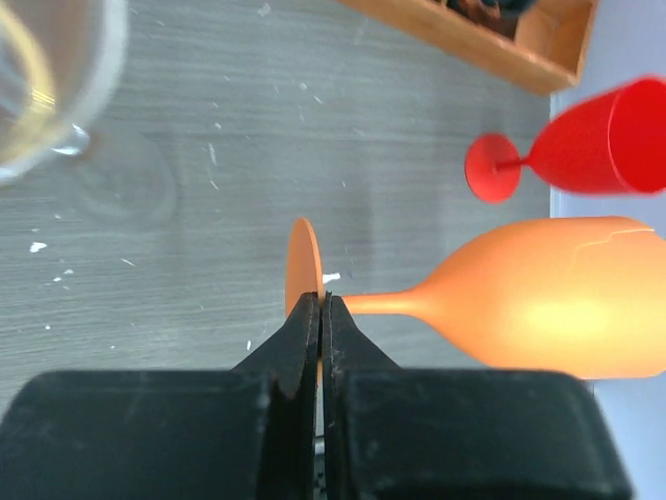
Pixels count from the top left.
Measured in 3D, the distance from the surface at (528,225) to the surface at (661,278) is 53 millimetres.
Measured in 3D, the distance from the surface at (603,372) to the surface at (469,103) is 336 millimetres.
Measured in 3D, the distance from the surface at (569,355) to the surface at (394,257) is 251 millimetres.
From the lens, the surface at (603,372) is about 170 millimetres away.
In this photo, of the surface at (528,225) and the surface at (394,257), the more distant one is the surface at (394,257).
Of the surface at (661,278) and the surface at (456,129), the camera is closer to the surface at (661,278).
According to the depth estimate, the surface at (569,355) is 165 millimetres from the camera.
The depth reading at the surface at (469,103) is 431 millimetres.
